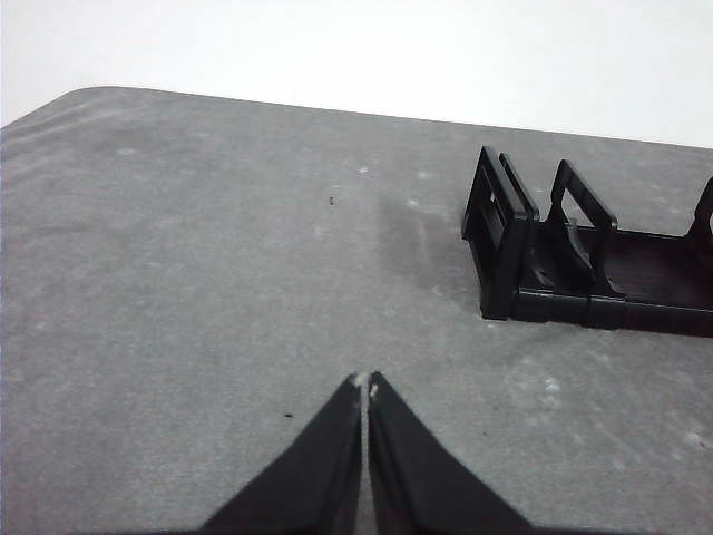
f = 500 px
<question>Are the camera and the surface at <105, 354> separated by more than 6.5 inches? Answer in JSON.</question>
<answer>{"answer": true}</answer>
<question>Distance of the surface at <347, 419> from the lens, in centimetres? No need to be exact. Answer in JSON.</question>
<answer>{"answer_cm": 10}</answer>
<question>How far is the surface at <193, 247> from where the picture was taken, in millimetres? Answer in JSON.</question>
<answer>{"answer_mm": 377}</answer>
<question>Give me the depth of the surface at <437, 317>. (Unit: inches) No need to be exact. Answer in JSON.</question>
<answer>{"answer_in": 13}</answer>
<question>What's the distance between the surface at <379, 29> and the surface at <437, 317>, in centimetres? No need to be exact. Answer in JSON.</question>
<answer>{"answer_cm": 46}</answer>
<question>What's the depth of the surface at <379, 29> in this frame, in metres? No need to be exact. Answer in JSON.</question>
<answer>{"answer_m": 0.65}</answer>
